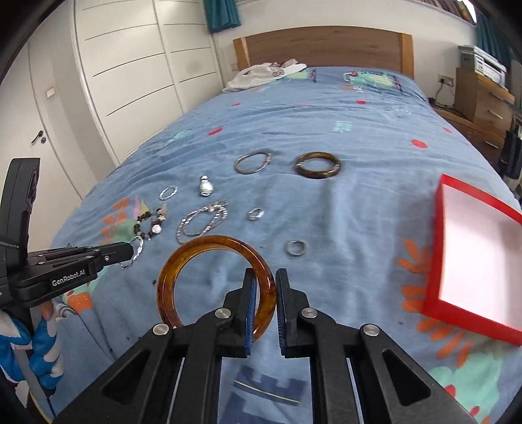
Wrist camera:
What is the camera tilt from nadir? 48 degrees.
